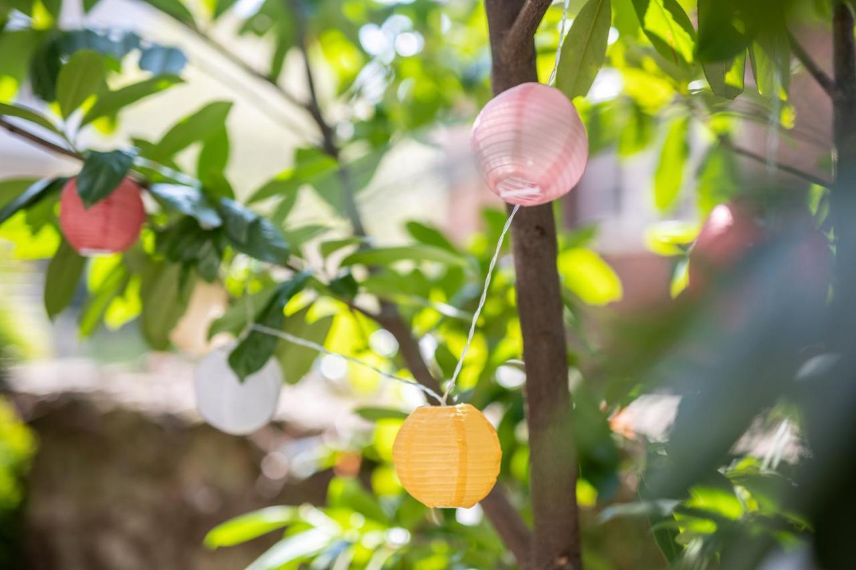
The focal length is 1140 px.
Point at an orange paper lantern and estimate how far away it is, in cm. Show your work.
Pixel: (447, 456)
Opposite edges: (396, 438), (498, 474)
Size in the image = √((498 - 396)² + (474 - 438)²) = 108 px
Real size ≈ 7.3 cm
Distance from the camera = focal length × real size / size in the image = 1140 × 7.3 / 108 = 77.1 cm
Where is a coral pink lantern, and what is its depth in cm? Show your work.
Pixel: (529, 145)
Opposite edges: (522, 84), (538, 204)
Size in the image = √((538 - 522)² + (204 - 84)²) = 121 px
Real size ≈ 7.8 cm
Distance from the camera = focal length × real size / size in the image = 1140 × 7.8 / 121 = 73.5 cm
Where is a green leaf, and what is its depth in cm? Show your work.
Pixel: (403, 256)
Opposite edges: (342, 261), (463, 258)
Size in the image = √((463 - 342)² + (261 - 258)²) = 121 px
Real size ≈ 10.6 cm
Distance from the camera = focal length × real size / size in the image = 1140 × 10.6 / 121 = 99.9 cm
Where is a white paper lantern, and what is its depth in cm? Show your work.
Pixel: (235, 393)
Opposite edges: (193, 378), (275, 409)
Size in the image = √((275 - 193)² + (409 - 378)²) = 88 px
Real size ≈ 7.6 cm
Distance from the camera = focal length × real size / size in the image = 1140 × 7.6 / 88 = 98.5 cm
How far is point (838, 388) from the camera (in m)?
0.505
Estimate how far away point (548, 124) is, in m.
0.727
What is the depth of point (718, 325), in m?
0.507
